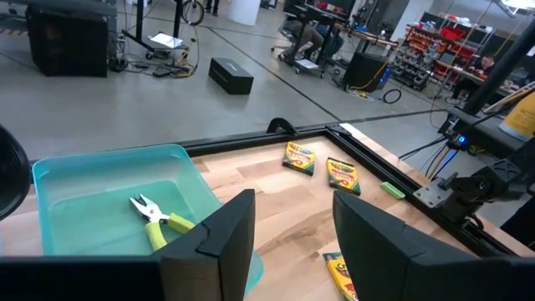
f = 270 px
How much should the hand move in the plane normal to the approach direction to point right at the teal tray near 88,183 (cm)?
In the gripper frame, pointing the fingers straight at the teal tray near 88,183 calls for a shift of 27.2 centimetres to the left and 11.7 centimetres down.
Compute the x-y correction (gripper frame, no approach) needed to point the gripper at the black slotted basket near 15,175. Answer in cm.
Go 21.9 centimetres to the left and 3.7 centimetres down.
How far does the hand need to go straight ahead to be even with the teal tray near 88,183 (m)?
The teal tray near 88,183: 0.249 metres.
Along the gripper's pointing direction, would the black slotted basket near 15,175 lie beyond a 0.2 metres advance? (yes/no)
No.
